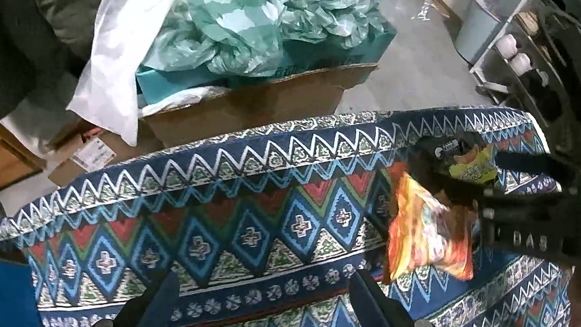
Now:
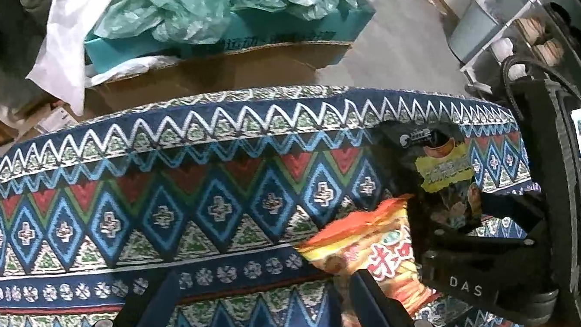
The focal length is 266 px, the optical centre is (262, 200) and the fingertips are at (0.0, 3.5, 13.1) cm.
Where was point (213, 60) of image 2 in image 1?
[259, 89]
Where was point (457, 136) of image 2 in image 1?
[480, 143]
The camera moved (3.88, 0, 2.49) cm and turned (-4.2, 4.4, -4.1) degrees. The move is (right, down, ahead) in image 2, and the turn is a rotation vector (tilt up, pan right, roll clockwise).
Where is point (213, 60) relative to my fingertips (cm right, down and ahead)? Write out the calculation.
Same point in image 1: (259, 89)
Lens distortion: too large to triangulate
Depth by eye ≈ 26.9 cm
Right of the camera ≈ -5.6 cm
Down from the camera ≈ -15.9 cm
From the fingertips = (right, down, depth) − fingertips = (-5.6, -15.9, 26.9) − (0.0, 3.5, 13.1) = (-5.6, -19.4, 13.8) cm
Would closing now pinch that exact spot? no
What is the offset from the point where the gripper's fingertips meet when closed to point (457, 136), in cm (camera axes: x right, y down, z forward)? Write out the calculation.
Same point in image 1: (480, 143)
Lens distortion: too large to triangulate
Depth by eye ≈ 16.9 cm
Right of the camera ≈ 15.9 cm
Down from the camera ≈ -5.2 cm
From the fingertips = (right, down, depth) − fingertips = (15.9, -5.2, 16.9) − (0.0, 3.5, 13.1) = (15.9, -8.7, 3.8) cm
Would closing now pinch that exact spot? no
